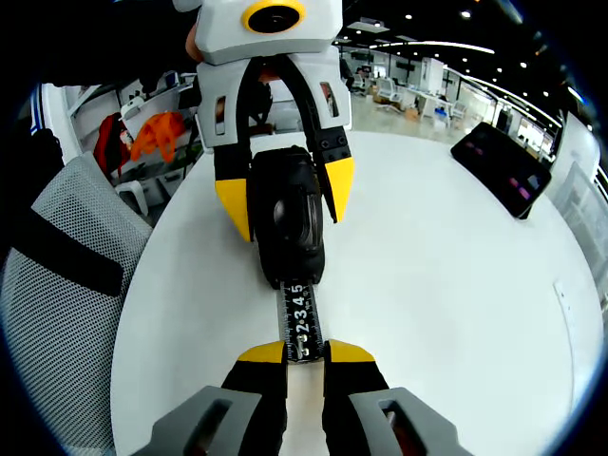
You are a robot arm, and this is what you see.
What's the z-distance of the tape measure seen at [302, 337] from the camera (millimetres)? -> 117 millimetres or so.
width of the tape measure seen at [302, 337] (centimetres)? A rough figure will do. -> Something like 2 centimetres.
